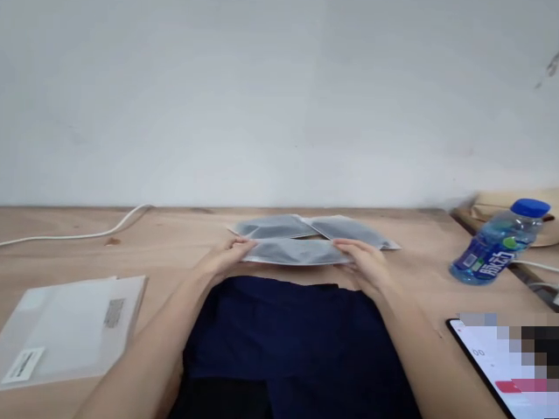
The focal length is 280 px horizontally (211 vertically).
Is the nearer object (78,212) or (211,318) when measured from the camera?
(211,318)

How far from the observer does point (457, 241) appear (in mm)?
608

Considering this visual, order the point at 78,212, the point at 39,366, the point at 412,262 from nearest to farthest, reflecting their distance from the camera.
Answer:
the point at 39,366, the point at 412,262, the point at 78,212

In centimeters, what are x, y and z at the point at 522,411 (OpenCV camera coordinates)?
(26.7, 29.4, 28.8)

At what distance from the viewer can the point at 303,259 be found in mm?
443

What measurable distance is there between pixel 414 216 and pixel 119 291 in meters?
0.667

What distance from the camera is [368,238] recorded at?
0.554 m

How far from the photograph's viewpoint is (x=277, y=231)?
1.886 feet

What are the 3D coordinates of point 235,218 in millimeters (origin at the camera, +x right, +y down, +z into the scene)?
(-103, 29, 653)

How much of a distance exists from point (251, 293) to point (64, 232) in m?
0.466

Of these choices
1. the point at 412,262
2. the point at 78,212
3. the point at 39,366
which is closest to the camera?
the point at 39,366

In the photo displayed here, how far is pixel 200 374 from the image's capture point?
323 millimetres

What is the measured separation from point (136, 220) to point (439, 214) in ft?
2.443

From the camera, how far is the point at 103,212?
2.197 feet

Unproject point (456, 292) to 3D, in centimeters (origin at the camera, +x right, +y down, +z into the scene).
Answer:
(29.7, 18.6, 46.0)

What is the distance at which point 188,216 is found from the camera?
665 millimetres

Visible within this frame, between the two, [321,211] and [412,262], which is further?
[321,211]

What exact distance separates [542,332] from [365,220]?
0.377 meters

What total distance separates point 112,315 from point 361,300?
1.268 ft

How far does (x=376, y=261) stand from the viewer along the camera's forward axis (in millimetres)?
383

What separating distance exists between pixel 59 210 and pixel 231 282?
51.5cm

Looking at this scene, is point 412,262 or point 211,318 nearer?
point 211,318

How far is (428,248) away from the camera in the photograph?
579mm
